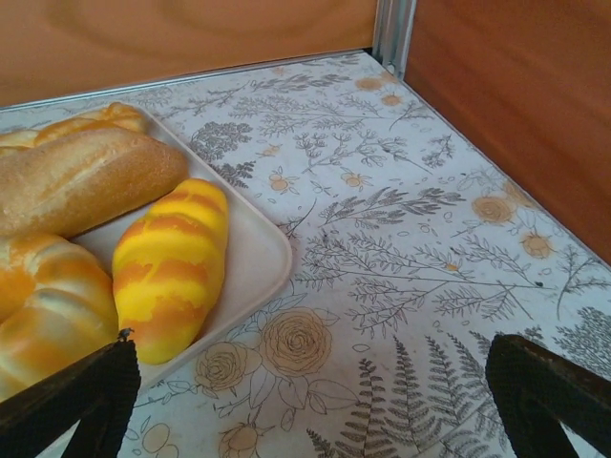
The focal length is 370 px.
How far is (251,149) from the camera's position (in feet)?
1.051

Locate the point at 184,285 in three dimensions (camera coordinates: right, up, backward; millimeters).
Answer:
(-60, -26, -184)

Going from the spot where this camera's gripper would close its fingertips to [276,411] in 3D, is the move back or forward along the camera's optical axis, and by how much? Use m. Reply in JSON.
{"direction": "forward", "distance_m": 0.083}

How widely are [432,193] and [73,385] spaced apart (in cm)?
26.0

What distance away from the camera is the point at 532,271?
0.233 meters

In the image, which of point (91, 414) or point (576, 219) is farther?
point (576, 219)

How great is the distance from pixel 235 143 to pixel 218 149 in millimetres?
16

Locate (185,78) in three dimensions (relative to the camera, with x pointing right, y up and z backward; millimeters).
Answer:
(-137, 174, -417)

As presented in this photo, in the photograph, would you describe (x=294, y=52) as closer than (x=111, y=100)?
No

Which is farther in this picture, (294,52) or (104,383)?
(294,52)

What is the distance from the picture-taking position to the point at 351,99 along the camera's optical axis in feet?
1.235

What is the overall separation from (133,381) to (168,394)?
102 mm

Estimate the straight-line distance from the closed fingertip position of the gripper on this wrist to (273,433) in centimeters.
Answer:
10.0

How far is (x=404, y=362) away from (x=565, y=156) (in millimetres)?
214

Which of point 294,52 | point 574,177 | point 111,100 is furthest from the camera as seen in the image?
point 294,52

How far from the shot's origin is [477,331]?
0.206m

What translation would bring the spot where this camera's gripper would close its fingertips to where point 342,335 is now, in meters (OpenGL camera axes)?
(0.017, -0.025, -0.109)

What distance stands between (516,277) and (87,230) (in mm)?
284

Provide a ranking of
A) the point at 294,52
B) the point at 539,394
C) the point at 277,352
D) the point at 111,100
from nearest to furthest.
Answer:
1. the point at 539,394
2. the point at 277,352
3. the point at 111,100
4. the point at 294,52

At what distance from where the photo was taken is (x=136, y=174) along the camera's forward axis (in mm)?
246

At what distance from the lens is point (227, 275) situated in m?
0.229

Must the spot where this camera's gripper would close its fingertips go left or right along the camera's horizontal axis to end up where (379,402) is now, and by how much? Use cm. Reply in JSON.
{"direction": "right", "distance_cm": 3.4}

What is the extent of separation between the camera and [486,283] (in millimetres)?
227

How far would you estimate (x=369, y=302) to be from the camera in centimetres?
21.9

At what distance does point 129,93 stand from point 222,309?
29.6 cm

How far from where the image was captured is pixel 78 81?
0.413 meters

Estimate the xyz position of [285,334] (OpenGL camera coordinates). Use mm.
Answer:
(-12, -56, -205)
